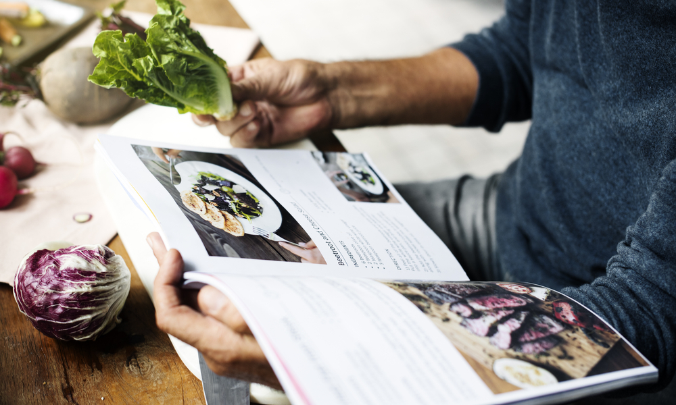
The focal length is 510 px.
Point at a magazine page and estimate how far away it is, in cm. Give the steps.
Position in the image: (278, 210)
Opposite edges: (99, 151), (459, 264)
Apparent span = sqrt((459 - 99)^2 + (264 - 151)^2) = 377 px
True span: about 27.0 cm
Distance = focal length * true span / apparent span = 510 * 27.0 / 377 = 36.5 cm
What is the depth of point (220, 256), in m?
0.307
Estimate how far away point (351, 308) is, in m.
0.266
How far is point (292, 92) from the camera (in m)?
0.496
